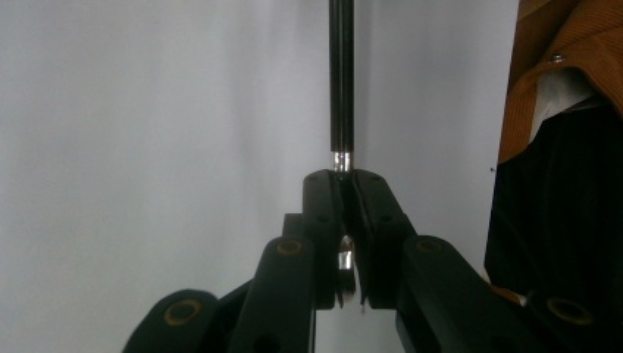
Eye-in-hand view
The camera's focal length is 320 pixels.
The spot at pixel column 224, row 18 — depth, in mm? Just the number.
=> 158
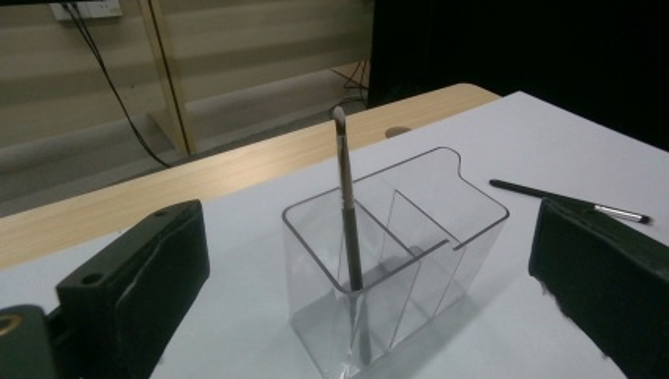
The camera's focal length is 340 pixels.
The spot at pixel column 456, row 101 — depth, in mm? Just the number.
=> 569
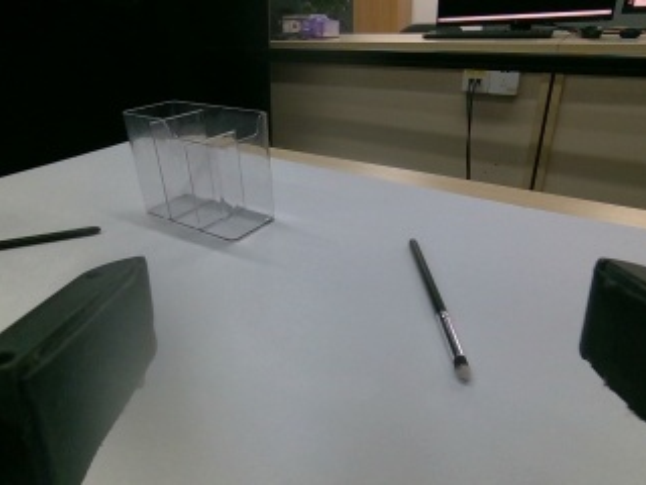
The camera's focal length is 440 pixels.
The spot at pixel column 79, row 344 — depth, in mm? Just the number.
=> 63
